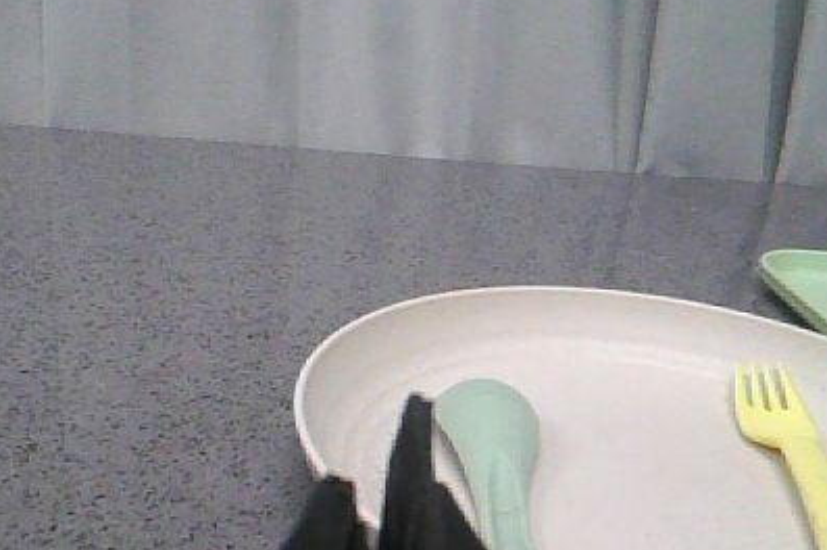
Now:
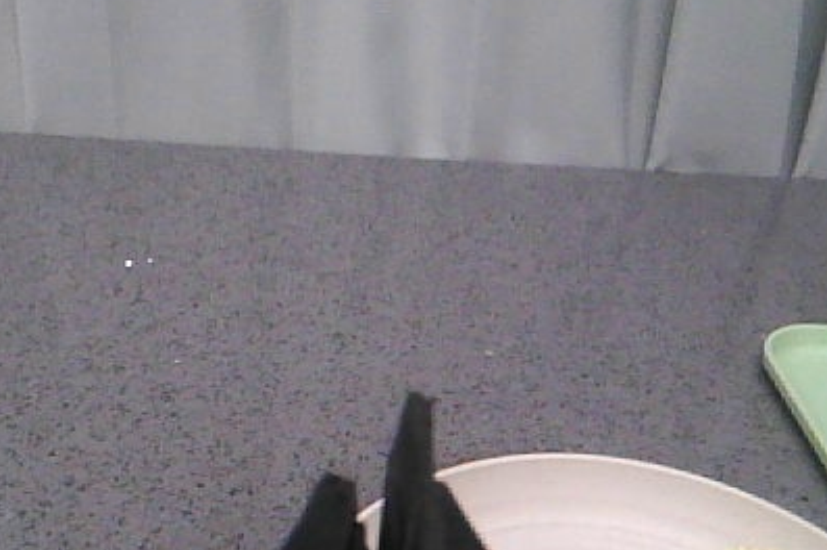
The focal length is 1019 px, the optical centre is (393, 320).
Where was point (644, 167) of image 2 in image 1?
[634, 170]
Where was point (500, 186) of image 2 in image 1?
[498, 176]
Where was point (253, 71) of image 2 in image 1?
[262, 71]
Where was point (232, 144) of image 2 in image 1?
[240, 143]
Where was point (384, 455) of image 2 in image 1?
hidden
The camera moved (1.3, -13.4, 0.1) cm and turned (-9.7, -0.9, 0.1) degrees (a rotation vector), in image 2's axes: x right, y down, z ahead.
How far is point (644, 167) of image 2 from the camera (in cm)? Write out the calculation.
Match in image 1: (634, 170)
Lens distortion: small
Corrected for the turn = (634, 170) rotated by (9.7, 0.9, -0.1) degrees = (661, -14)
Disparity in y = -14 - 167 = -181 px
Pixels from centre = -14 - 320 = -334 px
Depth = (focal length * move down - pixels from centre * move ahead) / disparity = (1019 * (-13.4) - (-334) * 0.1) / (-181) = (-13654.6 - (-33.4)) / (-181) = -13621.2 / (-181) = 75.3 cm
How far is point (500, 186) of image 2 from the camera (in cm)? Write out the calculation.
Match in image 1: (498, 176)
Lens distortion: small
Corrected for the turn = (498, 176) rotated by (9.7, 0.9, -0.1) degrees = (518, -7)
Disparity in y = -7 - 186 = -193 px
Pixels from centre = -7 - 320 = -327 px
Depth = (focal length * move down - pixels from centre * move ahead) / disparity = (1019 * (-13.4) - (-327) * 0.1) / (-193) = (-13654.6 - (-32.7)) / (-193) = -13621.9 / (-193) = 70.6 cm
